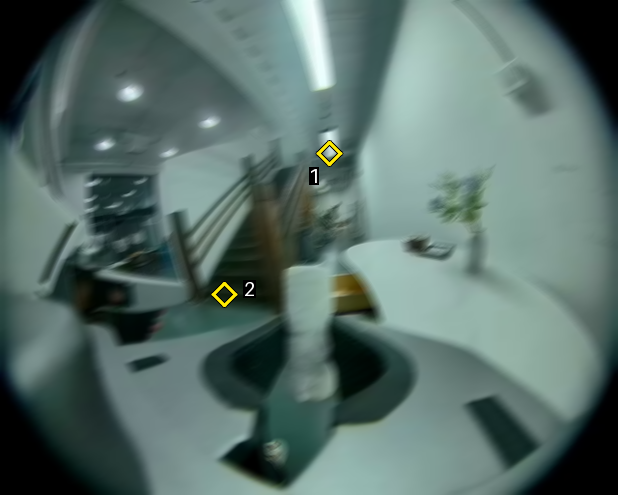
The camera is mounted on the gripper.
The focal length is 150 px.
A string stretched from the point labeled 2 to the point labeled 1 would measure 3.28m.
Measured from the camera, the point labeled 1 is 2.84m away.
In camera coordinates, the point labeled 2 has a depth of 1.77m.
